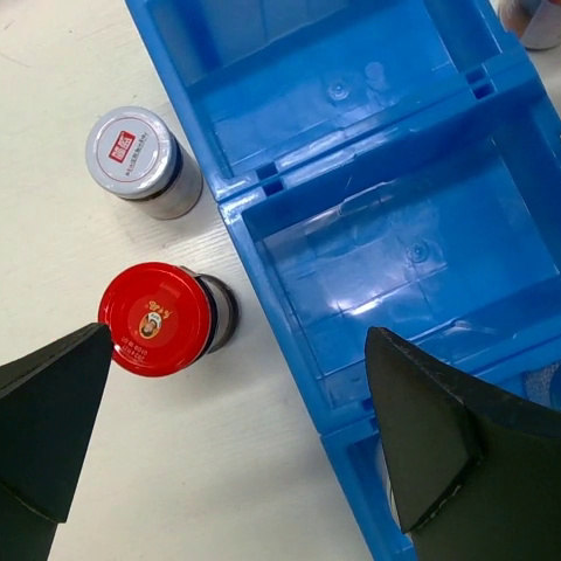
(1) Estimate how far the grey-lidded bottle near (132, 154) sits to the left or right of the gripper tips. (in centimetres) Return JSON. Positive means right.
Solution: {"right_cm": -7.6}
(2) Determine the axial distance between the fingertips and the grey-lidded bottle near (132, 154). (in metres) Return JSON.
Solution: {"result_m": 0.181}
